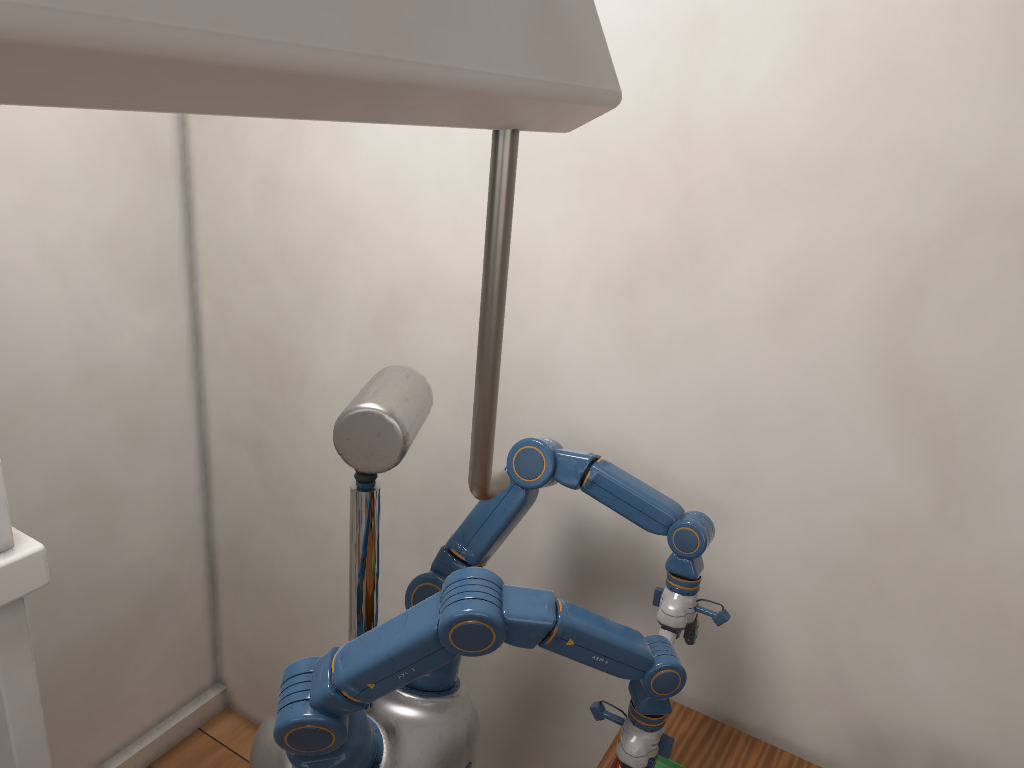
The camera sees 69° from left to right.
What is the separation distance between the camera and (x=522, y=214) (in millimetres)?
1483

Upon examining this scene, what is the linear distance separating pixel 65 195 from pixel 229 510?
0.977 m

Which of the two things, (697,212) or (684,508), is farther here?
(684,508)

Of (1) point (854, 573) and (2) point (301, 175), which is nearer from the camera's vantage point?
(1) point (854, 573)

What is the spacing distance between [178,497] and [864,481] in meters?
1.817

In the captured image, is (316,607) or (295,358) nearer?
(295,358)

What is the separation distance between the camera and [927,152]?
111.5cm

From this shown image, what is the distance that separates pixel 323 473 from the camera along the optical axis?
6.485 feet

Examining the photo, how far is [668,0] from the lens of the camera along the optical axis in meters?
1.243

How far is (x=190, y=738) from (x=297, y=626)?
595 millimetres

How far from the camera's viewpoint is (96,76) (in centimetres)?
23.2

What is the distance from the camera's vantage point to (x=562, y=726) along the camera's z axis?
1780 mm

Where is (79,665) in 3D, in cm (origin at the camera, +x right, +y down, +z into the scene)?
(-116.9, 76.1, 202.9)

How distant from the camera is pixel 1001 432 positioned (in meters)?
1.161

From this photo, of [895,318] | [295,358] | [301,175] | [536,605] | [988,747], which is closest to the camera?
[536,605]

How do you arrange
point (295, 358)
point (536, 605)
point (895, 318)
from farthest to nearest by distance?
point (295, 358), point (895, 318), point (536, 605)

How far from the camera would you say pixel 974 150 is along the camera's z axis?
3.562 ft

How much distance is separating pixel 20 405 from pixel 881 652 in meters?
1.882

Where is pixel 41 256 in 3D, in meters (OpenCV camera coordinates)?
(-1.056, -0.286, 1.686)

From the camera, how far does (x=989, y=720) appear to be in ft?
4.202

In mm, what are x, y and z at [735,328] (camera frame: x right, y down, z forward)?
(395, -98, 1328)

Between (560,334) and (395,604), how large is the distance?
91.1 cm

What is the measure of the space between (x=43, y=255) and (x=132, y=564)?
0.893 m
